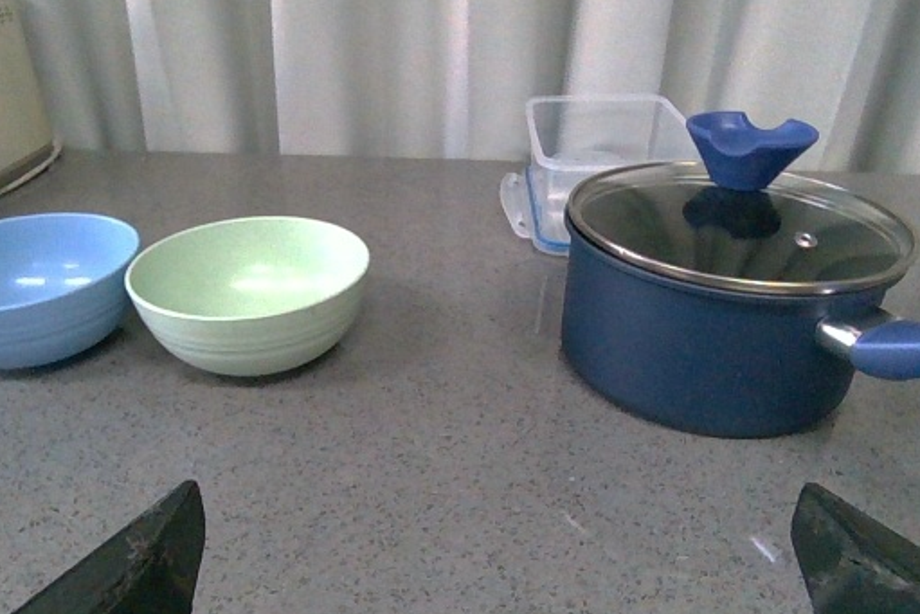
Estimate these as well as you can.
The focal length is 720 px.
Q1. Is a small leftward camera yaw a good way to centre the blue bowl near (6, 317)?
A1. yes

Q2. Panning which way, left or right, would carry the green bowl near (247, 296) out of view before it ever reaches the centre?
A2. right

